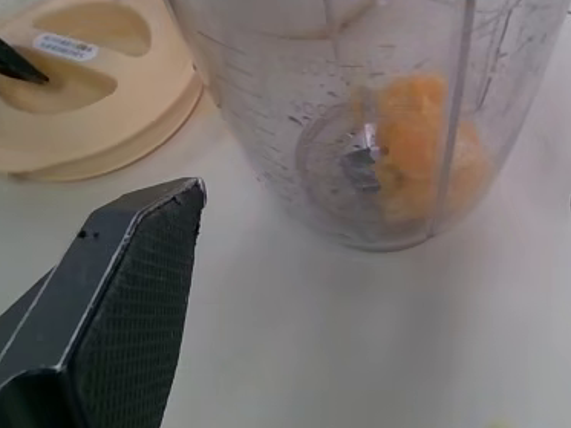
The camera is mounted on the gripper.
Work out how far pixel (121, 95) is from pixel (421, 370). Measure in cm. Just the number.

18.3

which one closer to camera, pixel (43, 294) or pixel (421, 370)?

pixel (43, 294)

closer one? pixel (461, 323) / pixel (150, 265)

pixel (150, 265)

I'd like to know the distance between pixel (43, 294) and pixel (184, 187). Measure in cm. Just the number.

3.3

